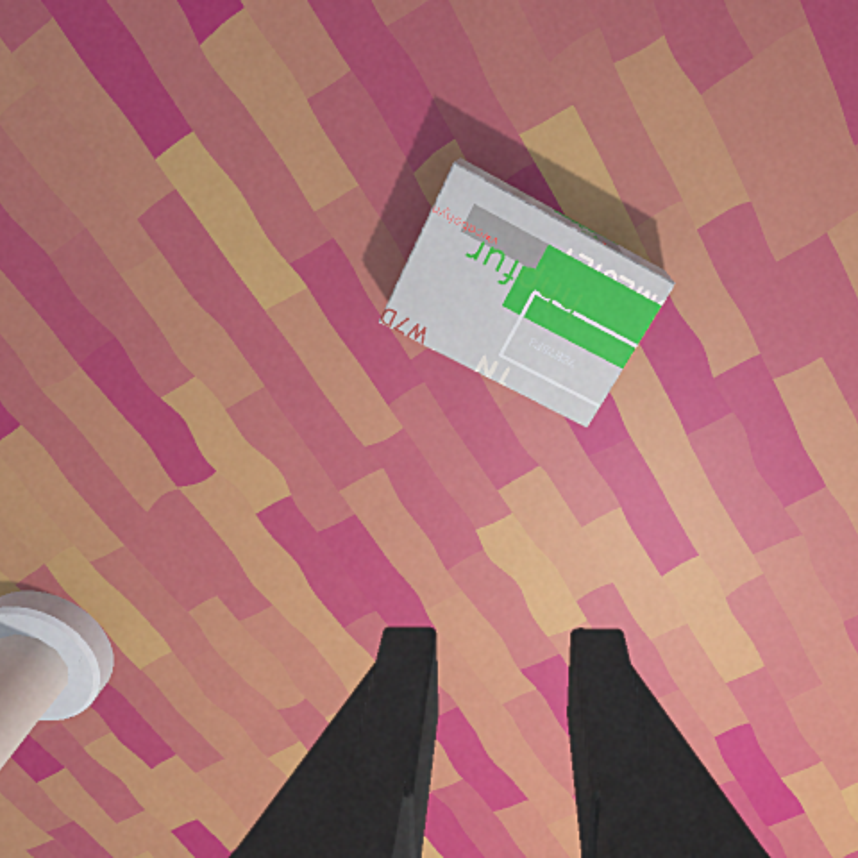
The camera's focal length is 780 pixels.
In the wrist image, what vertical offset does the point at column 65, row 260 have from the end effector's pointing axis (millimetres)? No need to be exact. Say it as you would aloud.
Ten millimetres up
how far left-right is the box located at column 524, row 294 relative to the hand
Measure in millimetres. No need to be exact. Say it as you would aloud.
Nine millimetres right
From the jaws, how far left or right is the point at column 65, row 260 (millimetres)? No need to be exact. Say it as you would aloud.
Two hundred thirty-five millimetres left
